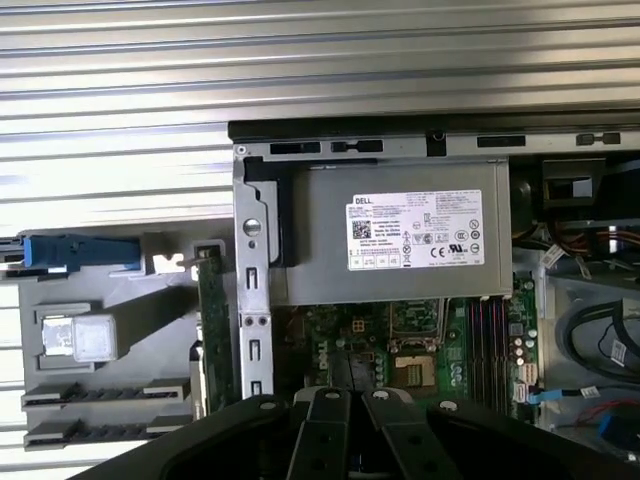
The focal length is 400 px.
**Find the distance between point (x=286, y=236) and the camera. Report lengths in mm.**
211 millimeters

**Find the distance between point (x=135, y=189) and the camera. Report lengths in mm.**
376 millimeters

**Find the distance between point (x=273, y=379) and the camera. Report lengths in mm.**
211 millimeters

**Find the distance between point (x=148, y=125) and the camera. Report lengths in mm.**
376 millimeters

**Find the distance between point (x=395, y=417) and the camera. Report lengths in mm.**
101 millimeters

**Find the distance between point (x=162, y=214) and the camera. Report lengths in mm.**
377 millimeters

